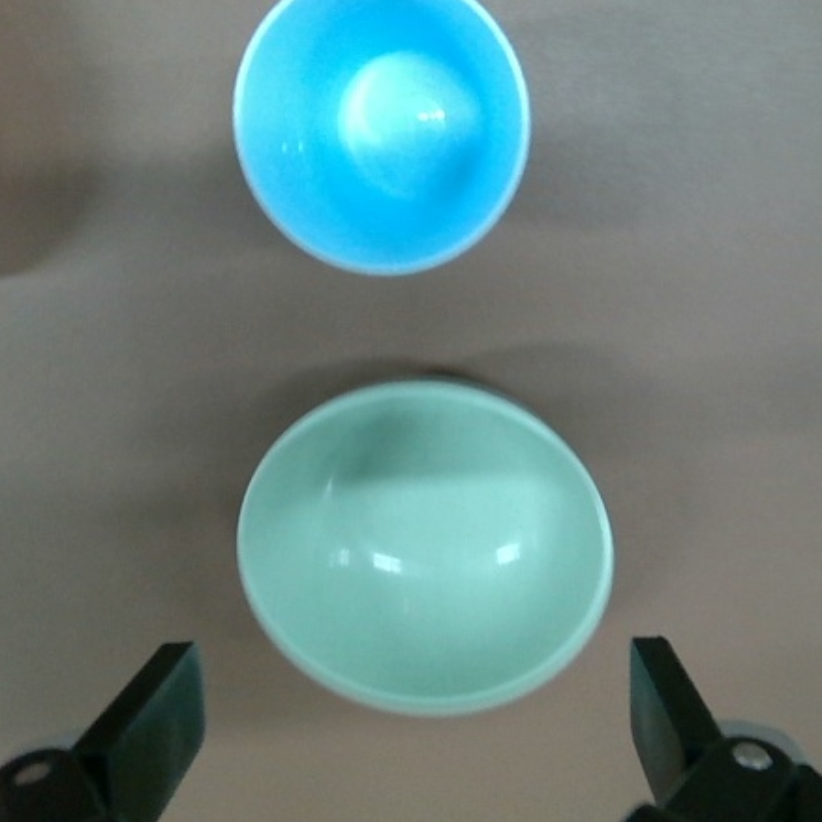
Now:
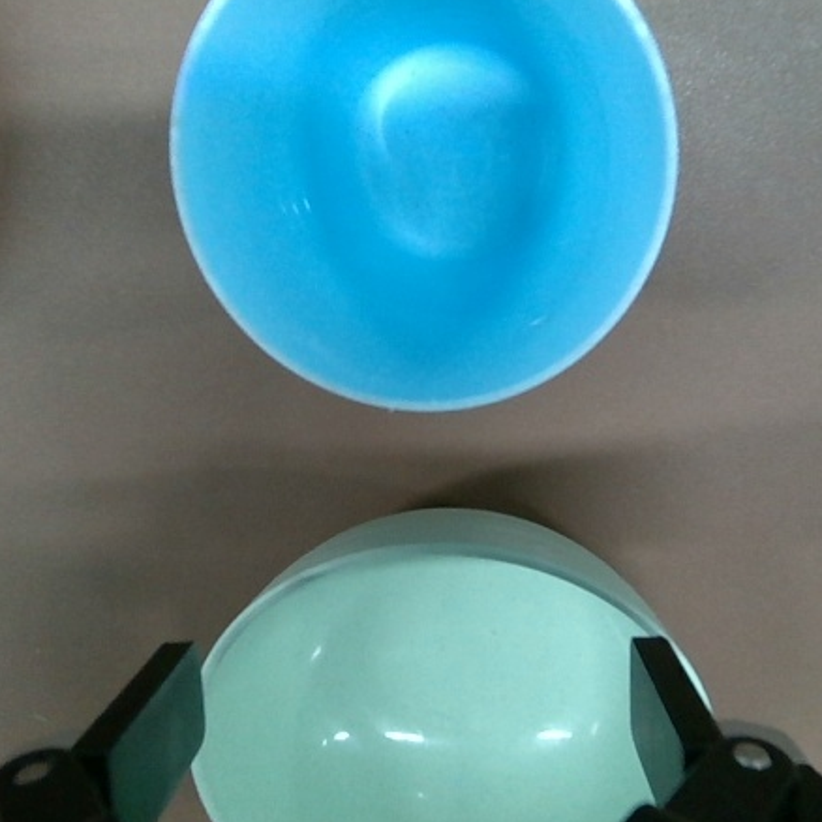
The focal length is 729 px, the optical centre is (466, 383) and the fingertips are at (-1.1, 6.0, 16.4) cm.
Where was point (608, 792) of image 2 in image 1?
[549, 604]
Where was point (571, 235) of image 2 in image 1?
[489, 176]
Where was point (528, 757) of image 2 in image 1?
[489, 571]
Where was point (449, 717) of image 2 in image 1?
[426, 540]
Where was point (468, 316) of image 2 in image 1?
[425, 234]
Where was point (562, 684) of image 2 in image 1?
[510, 509]
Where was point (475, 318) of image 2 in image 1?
[430, 235]
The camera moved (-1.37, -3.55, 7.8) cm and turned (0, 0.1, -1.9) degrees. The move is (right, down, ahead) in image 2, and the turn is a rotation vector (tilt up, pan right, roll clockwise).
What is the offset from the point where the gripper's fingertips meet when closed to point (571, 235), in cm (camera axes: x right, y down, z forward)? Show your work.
In image 1: (489, 176)
Lens distortion: small
With the camera's turn undone = (489, 176) rotated by (0, -0.1, 1.9) degrees = (495, 177)
Shift in x = 495 − 571 = -76 px
Pixels from centre = 495 − 466 = 29 px
Depth = (focal length × move right − pixels from centre × move ahead) / shift = (729 × (-1.37) − 29 × 7.8) / (-76) = (-998.73 − 226.2) / (-76) = -1224.93 / (-76) = 16.1 cm
Right of the camera = (x − centre x) × depth / focal length = (571 − 466) × 16.1 / 729 = 2.3 cm
Down from the camera = (y − centre y) × depth / focal length = (235 − 383) × 16.1 / 729 = -3.3 cm
From the fingertips = (right, down, depth) − fingertips = (2.3, -3.3, 16.1) − (-1.1, 6.0, 16.4) = (3.4, -9.3, -0.3) cm
Is that point where the fingertips would close? no
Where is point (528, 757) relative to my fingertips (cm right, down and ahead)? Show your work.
In image 1: (489, 571)
Lens distortion: small
With the camera's turn undone = (489, 571) rotated by (0, -0.1, 1.9) degrees = (481, 572)
Shift in y = 572 − 757 = -185 px
Pixels from centre = 572 − 383 = 189 px
Depth = (focal length × move down − pixels from centre × move ahead) / shift = (729 × (-3.55) − 189 × 7.8) / (-185) = (-2587.95 − 1474.2) / (-185) = -4062.15 / (-185) = 22.0 cm
Right of the camera = (x − centre x) × depth / focal length = (528 − 466) × 22.0 / 729 = 1.9 cm
Down from the camera = (y − centre y) × depth / focal length = (757 − 383) × 22.0 / 729 = 11.3 cm
From the fingertips = (right, down, depth) − fingertips = (1.9, 11.3, 22.0) − (-1.1, 6.0, 16.4) = (3.0, 5.3, 5.6) cm
Is that point where the fingertips would close? no
